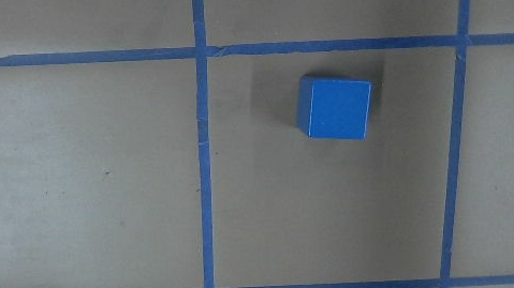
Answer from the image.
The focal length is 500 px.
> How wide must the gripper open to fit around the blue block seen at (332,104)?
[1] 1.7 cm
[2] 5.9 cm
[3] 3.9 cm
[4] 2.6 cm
2
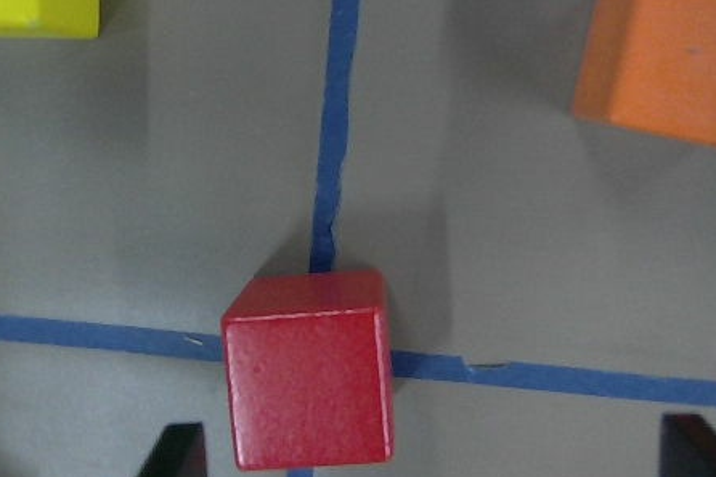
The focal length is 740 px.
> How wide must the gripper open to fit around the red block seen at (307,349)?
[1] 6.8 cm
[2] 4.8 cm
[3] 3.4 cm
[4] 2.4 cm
2
